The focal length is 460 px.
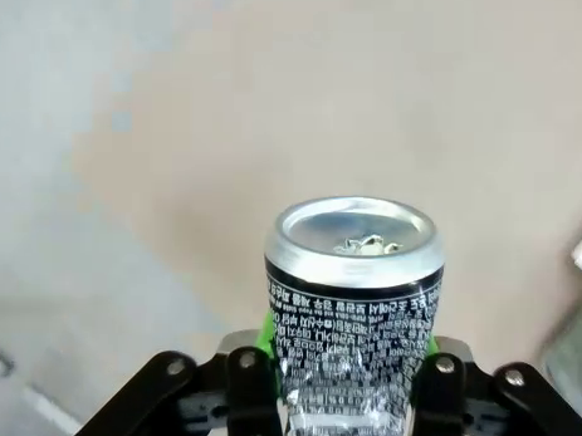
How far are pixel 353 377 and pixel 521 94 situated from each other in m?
0.265

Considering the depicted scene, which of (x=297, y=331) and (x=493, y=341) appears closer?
(x=297, y=331)

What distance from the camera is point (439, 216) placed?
30.3 cm

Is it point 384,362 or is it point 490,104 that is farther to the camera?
point 490,104

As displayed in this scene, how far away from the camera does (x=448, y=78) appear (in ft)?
0.910

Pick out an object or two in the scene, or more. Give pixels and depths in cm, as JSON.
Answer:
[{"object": "dark can", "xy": [351, 312], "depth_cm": 10.2}]

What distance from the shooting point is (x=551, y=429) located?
0.265ft

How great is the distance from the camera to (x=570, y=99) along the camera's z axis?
0.294 metres

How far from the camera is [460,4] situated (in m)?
0.264

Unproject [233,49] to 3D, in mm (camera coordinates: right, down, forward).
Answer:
(-35, -99, 255)

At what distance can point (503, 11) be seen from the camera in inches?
10.59

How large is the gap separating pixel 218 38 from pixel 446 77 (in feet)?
0.486

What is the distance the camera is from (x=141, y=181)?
0.268 m

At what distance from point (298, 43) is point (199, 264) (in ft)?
0.494

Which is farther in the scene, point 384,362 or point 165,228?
point 165,228

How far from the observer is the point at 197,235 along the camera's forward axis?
28.3cm

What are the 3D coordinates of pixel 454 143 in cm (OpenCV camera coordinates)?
(11.0, -4.9, 29.0)

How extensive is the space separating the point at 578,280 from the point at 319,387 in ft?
1.096
